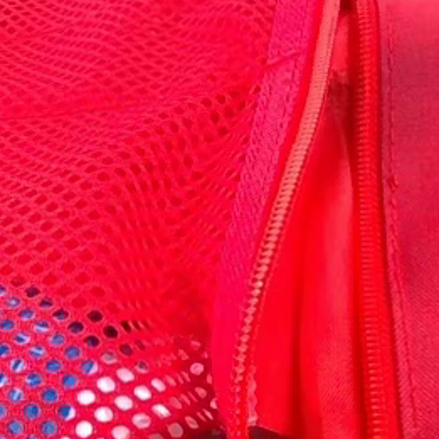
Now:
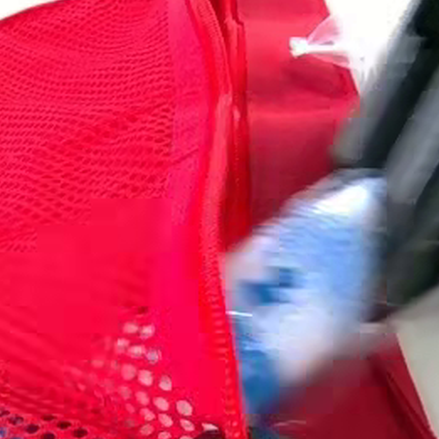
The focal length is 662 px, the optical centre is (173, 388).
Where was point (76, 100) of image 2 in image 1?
out of view
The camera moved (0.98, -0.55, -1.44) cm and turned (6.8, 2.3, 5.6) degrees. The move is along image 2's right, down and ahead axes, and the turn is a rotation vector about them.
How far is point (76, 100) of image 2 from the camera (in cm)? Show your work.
In image 1: out of view, so can't triangulate
Depth ≈ 19.0 cm
